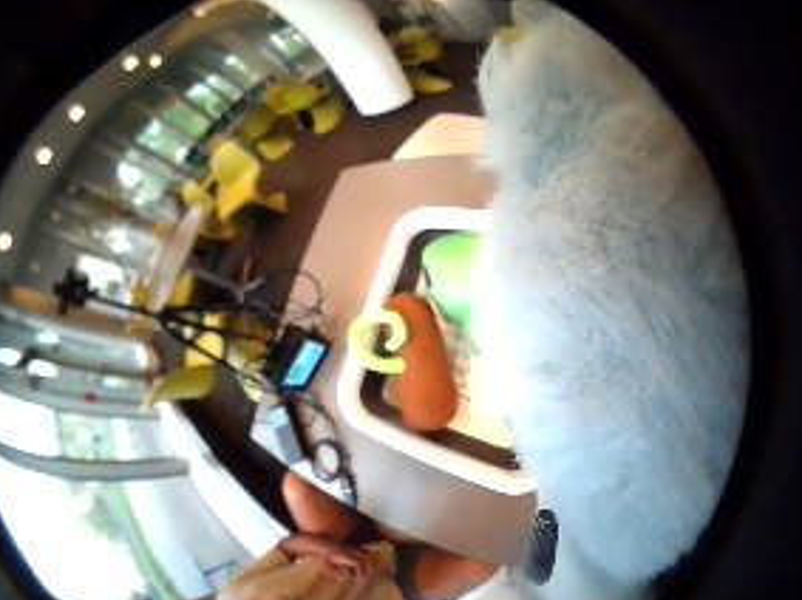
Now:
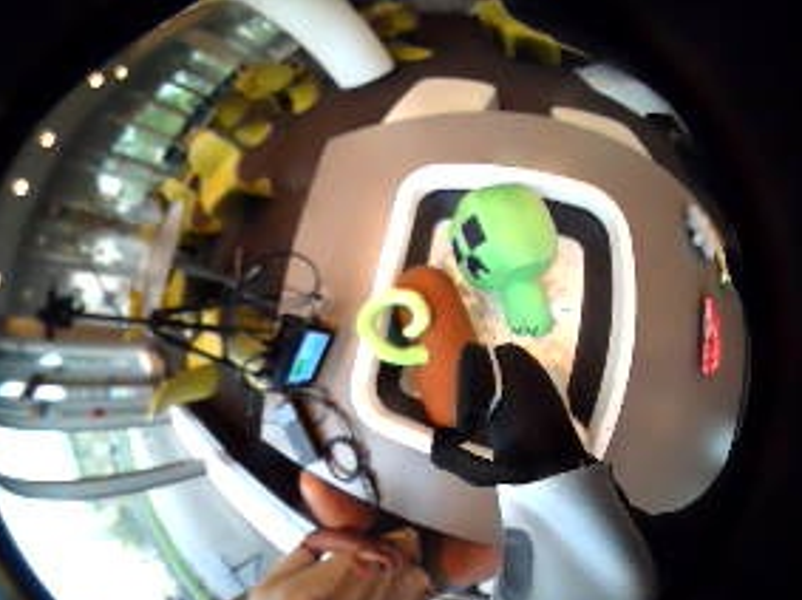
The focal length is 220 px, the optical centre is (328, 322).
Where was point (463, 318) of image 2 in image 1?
[437, 340]
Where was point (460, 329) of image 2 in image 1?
[434, 349]
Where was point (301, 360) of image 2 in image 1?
[298, 365]
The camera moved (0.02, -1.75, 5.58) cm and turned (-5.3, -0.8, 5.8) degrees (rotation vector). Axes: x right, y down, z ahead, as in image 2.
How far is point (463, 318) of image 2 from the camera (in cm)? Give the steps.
In image 1: (437, 340)
Lens distortion: too large to triangulate
Depth ≈ 25.1 cm
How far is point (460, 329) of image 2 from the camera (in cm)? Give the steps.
In image 1: (434, 349)
Lens distortion: too large to triangulate
Depth ≈ 24.5 cm
